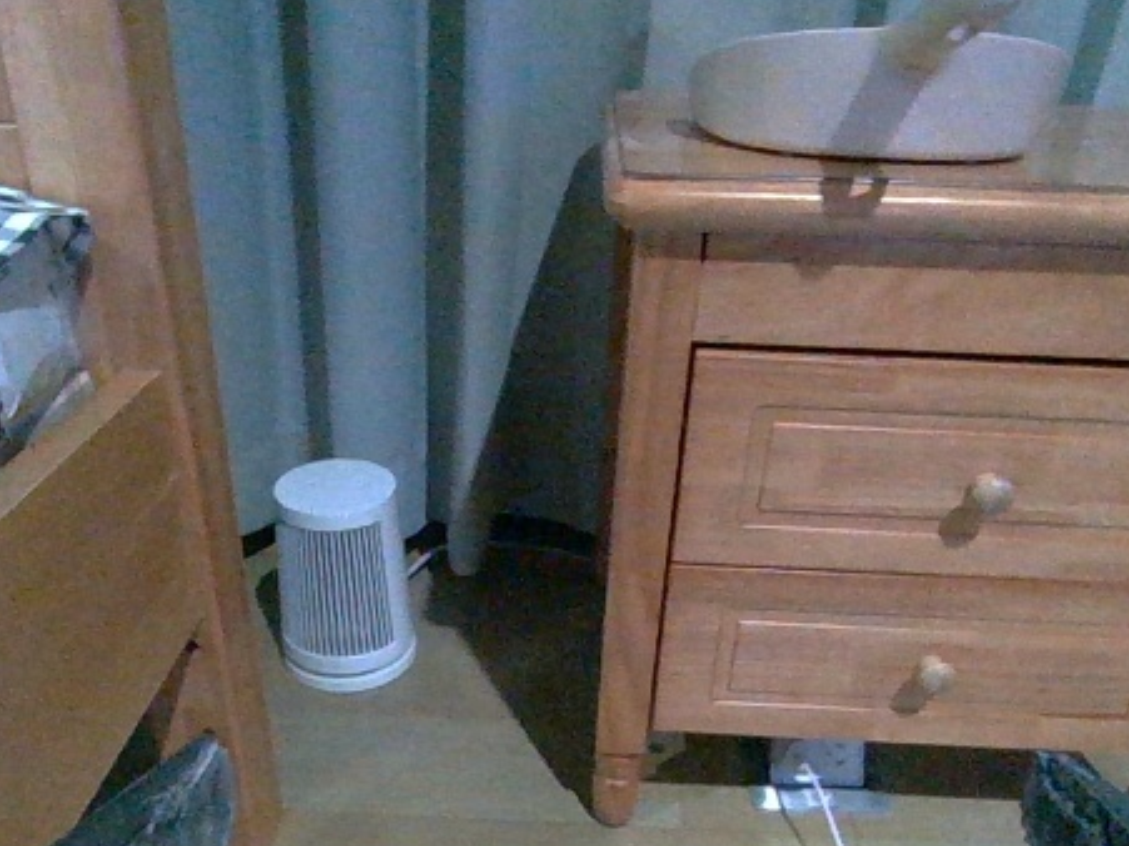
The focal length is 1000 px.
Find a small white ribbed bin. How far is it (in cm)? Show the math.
Location: (341, 551)
Opposite edges: (326, 460), (354, 689)
Span in pixels = √((354 - 326)² + (689 - 460)²) = 231 px
Actual span ≈ 21.3 cm
Distance = focal length · actual span / span in pixels = 1000 · 21.3 / 231 = 92.2 cm
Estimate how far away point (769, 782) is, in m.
0.851
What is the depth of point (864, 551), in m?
0.657
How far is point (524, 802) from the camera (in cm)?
83.1
